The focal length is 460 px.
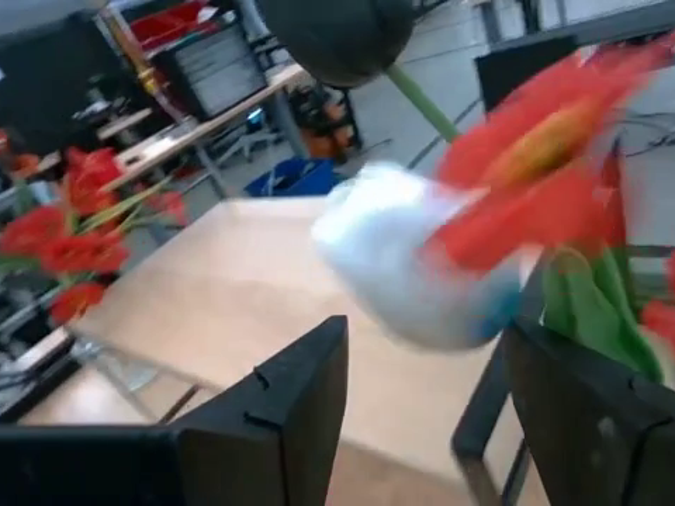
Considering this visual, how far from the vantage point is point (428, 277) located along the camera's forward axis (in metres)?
0.093

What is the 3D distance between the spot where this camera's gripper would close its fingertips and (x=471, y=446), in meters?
0.047

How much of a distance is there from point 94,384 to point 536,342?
0.655m

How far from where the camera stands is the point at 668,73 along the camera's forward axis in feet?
8.260

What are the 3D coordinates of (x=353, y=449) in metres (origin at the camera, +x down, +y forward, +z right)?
(0.084, 0.195, 0.007)

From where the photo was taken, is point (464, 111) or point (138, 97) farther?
point (138, 97)

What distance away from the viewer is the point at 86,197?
0.415 m

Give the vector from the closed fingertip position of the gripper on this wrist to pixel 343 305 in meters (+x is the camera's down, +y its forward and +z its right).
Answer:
(0.012, 0.166, -0.017)

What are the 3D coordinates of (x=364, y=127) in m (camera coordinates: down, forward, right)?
(-1.122, 4.057, 0.254)

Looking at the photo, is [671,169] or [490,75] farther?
[490,75]

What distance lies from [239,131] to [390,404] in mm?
4668

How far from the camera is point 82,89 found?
4.484 metres

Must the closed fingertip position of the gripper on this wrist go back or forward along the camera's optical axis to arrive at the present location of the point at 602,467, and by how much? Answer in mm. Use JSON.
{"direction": "back", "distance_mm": 44}

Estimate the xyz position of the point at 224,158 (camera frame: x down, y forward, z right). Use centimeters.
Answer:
(-93.5, 460.4, -110.0)

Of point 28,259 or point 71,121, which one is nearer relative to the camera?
point 28,259

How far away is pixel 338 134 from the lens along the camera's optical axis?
140.37 inches

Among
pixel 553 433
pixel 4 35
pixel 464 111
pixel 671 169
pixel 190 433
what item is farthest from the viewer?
pixel 4 35

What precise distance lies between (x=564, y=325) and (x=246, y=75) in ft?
9.596

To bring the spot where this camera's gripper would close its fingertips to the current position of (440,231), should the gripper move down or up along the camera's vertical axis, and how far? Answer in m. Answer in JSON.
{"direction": "up", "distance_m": 0.024}

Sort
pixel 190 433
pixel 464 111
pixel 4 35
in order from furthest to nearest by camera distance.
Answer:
pixel 4 35 → pixel 464 111 → pixel 190 433

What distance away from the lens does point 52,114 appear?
4331 mm

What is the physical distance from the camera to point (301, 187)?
308.2cm

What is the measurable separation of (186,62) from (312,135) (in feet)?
4.023

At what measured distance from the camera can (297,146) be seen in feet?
11.258

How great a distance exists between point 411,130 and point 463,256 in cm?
363.1

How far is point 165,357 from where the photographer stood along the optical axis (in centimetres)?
30.5

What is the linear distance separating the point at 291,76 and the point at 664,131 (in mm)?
2119
